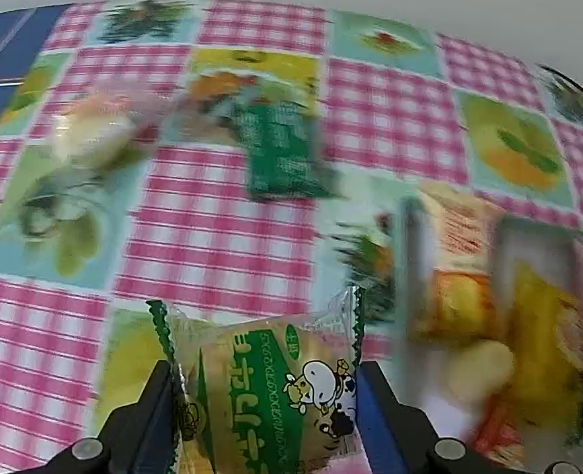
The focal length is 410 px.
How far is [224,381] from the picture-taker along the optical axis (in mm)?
101

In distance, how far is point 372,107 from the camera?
0.33m

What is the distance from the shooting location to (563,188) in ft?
1.05

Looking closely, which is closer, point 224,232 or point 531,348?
point 531,348

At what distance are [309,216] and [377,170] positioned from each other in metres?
0.07

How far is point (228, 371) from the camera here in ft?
0.34

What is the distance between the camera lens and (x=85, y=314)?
0.753 feet

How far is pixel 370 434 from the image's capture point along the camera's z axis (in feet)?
0.29

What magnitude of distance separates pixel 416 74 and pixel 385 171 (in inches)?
5.12

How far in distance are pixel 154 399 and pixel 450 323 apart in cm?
18.6

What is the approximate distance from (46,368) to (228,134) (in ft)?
0.69

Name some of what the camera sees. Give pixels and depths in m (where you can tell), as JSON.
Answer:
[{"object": "tablecloth", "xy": [31, 342], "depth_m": 0.216}, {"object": "clear-wrapped pale cake", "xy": [91, 130]}]

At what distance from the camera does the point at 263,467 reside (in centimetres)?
9.3

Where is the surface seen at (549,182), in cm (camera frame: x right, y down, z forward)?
(23.5, -5.3, 32.2)

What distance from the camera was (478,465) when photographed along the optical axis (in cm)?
6.4

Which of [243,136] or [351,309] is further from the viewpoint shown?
[243,136]

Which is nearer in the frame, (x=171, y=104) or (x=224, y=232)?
(x=224, y=232)

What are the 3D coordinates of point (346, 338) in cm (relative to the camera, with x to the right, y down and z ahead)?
(1.6, 2.8, 11.2)
